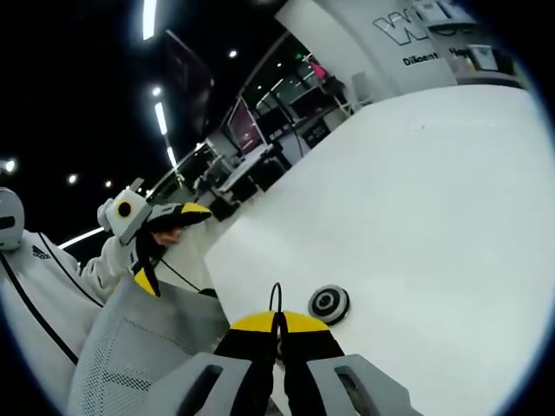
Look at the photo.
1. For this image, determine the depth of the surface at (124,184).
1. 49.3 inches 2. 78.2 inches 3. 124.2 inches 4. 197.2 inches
3. 124.2 inches
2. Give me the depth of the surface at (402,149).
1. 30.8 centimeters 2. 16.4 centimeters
1. 30.8 centimeters
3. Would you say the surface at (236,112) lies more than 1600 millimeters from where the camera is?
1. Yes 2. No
2. No
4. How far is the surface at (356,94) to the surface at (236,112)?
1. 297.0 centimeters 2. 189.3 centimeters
2. 189.3 centimeters
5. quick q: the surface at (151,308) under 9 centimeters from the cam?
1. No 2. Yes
1. No
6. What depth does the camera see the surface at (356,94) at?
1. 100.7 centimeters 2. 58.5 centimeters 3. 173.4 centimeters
3. 173.4 centimeters
